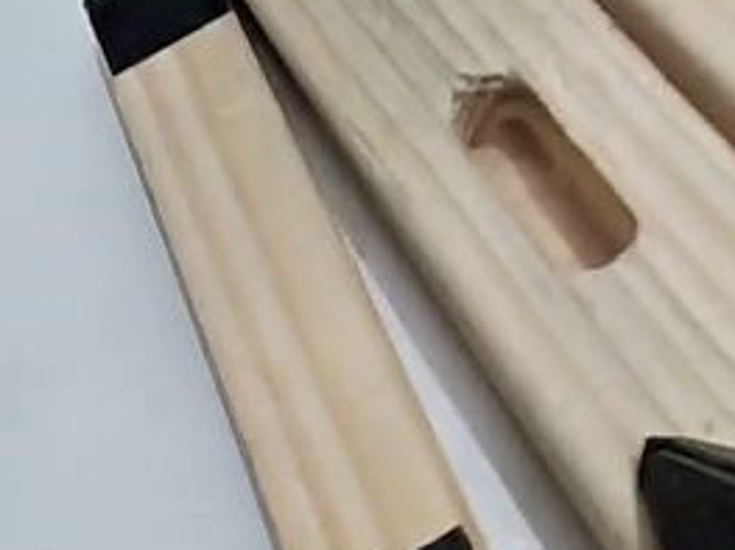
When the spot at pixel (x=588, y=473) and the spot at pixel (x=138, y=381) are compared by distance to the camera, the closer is the spot at pixel (x=588, y=473).
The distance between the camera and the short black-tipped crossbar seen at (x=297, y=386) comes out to 12 cm.
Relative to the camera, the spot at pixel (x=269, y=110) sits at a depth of 15 cm.
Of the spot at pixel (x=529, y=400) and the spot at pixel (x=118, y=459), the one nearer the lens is the spot at pixel (x=529, y=400).
